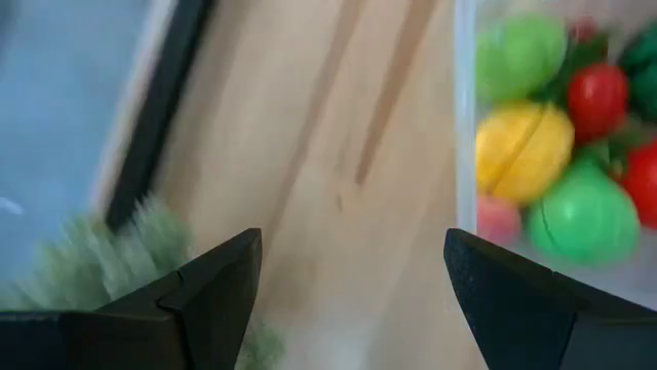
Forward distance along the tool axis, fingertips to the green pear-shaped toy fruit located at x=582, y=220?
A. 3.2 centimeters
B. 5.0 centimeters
B. 5.0 centimeters
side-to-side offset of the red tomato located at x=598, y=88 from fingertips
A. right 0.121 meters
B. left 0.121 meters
A. right 0.121 meters
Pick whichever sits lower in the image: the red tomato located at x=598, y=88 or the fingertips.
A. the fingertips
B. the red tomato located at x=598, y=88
A. the fingertips
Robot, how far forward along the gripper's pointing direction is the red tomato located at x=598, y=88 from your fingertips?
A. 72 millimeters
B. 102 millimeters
A. 72 millimeters
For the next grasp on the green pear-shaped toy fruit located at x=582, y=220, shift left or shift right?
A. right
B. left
A. right
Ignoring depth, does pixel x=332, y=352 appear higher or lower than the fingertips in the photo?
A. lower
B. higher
A. lower
